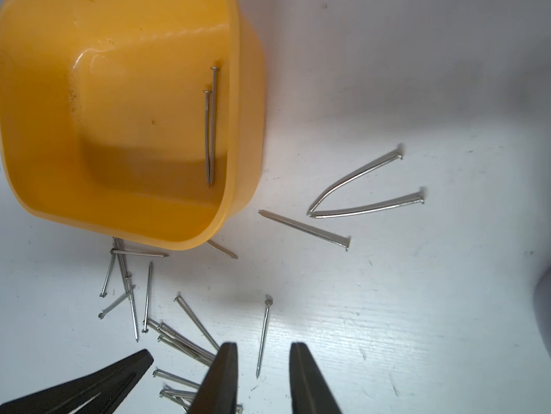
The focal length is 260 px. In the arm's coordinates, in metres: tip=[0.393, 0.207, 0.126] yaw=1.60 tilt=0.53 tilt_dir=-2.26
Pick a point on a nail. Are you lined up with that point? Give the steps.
Nail: at (344, 241)
Going straight down, the gripper lands at: (323, 260)
Gap right in the picture ≈ 0.014 m
Gap up in the picture ≈ 0.016 m
Picture right, in the arm's axes = (cos(yaw), sin(yaw)) = (cos(1.60), sin(1.60)) = (-0.029, 1.000)
Picture up, in the arm's axes = (-sin(yaw), cos(yaw)) = (-1.000, -0.029)
Move = gap right · picture right + gap up · picture up = 0.014 · (-0.029, 1.000) + 0.016 · (-1.000, -0.029) = (-0.016, 0.014) m
Target = tip + move = (0.393, 0.207) + (-0.016, 0.014) = (0.377, 0.221) m
Length of the move = √((-0.016)² + 0.014²) = 0.021 m
Lined up (within 0.02 m)? 0.021 ≥ 0.02, so no
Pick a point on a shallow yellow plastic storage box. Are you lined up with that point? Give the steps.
Shallow yellow plastic storage box: at (105, 50)
Going straight down, the gripper lands at: (323, 260)
Gap right in the picture ≈ -0.213 m
Gap up in the picture ≈ 0.170 m
Picture right, in the arm's axes = (cos(yaw), sin(yaw)) = (cos(1.60), sin(1.60)) = (-0.029, 1.000)
Picture up, in the arm's axes = (-sin(yaw), cos(yaw)) = (-1.000, -0.029)
Move = gap right · picture right + gap up · picture up = -0.213 · (-0.029, 1.000) + 0.170 · (-1.000, -0.029) = (-0.164, -0.218) m
Target = tip + move = (0.393, 0.207) + (-0.164, -0.218) = (0.229, -0.011) m
Length of the move = √((-0.164)² + (-0.218)²) = 0.273 m
Lined up (within 0.02 m)? 0.273 ≥ 0.02, so no
